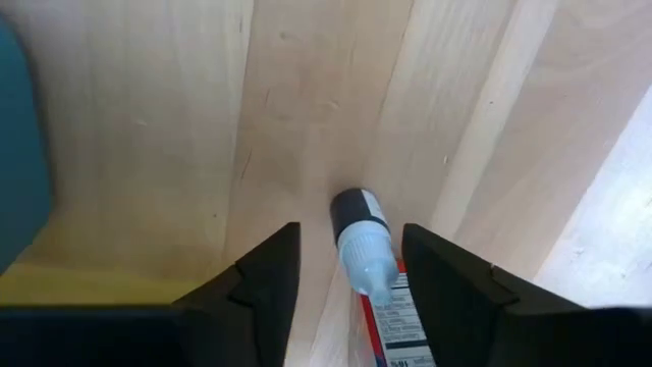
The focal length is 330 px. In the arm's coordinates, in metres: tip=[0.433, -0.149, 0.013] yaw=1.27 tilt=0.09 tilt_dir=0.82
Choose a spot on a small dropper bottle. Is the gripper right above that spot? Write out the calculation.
Small dropper bottle: pixel (364, 245)
Spot straight below the gripper: (356, 238)
Error right in the picture ≈ -0.001 m
Error up in the picture ≈ 0.005 m (as if seen from straight overhead; perspective puts the point's pixel below the landing spot)
Picture right, in the arm's axes = (cos(yaw), sin(yaw)) = (cos(1.27), sin(1.27)) = (0.296, 0.955)
Picture up, in the arm's axes = (-sin(yaw), cos(yaw)) = (-0.955, 0.296)
Move = error right · picture right + error up · picture up = -0.001 · (0.296, 0.955) + 0.005 · (-0.955, 0.296) = (-0.005, 0.001) m
New position = tip + move = (0.433, -0.149) + (-0.005, 0.001) = (0.428, -0.148) m
Length of the move = √((-0.005)² + 0.001²) = 0.005 m
Lined up (within 0.02 m)? 0.005 < 0.02, so yes
